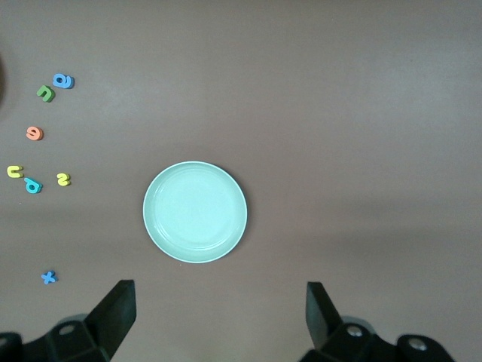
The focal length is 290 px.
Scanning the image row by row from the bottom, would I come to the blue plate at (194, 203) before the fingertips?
No.
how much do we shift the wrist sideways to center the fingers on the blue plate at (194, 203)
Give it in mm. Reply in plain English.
The TCP must translate sideways to align with the blue plate at (194, 203), by 80 mm left.
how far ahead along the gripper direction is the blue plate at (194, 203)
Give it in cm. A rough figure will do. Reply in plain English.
The approach-axis offset between the TCP and the blue plate at (194, 203) is 41 cm.
